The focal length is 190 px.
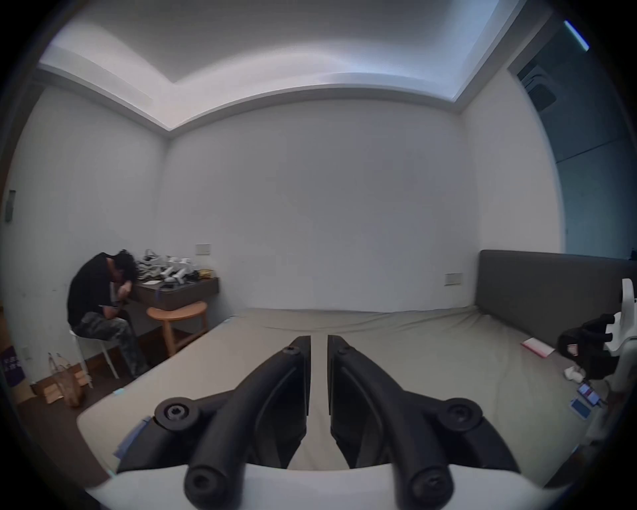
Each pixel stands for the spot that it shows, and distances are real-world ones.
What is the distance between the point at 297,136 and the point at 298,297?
1.344 metres

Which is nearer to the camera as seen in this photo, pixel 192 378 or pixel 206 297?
pixel 192 378

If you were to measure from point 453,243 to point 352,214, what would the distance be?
0.887 metres

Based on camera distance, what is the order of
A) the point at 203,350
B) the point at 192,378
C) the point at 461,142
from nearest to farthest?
the point at 192,378
the point at 203,350
the point at 461,142

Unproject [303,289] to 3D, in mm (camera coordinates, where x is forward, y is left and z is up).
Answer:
(1454, 120, -262)

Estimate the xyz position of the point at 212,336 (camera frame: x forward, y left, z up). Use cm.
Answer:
(94.3, 63.5, -48.1)

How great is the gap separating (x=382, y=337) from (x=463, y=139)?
1890 mm

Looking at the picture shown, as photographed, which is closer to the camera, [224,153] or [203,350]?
[203,350]

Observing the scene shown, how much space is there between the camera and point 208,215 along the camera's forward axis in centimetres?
151.7

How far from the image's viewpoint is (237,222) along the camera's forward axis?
1.487 meters

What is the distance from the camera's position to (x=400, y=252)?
53.54 inches

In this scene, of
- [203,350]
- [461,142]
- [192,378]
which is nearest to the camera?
[192,378]

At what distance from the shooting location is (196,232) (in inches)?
60.66

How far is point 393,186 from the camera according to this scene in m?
1.339

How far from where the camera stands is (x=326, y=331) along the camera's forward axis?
1099mm

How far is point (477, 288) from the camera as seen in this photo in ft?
4.054

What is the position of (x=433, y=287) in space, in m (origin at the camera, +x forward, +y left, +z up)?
(1.341, -0.930, -0.260)

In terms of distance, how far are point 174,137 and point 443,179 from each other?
2.933 meters

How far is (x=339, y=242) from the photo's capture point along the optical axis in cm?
140.6

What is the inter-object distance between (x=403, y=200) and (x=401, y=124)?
72.6cm

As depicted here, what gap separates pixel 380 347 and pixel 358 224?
2.872 ft

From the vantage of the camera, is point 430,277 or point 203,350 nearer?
point 203,350

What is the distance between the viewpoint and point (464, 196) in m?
1.261
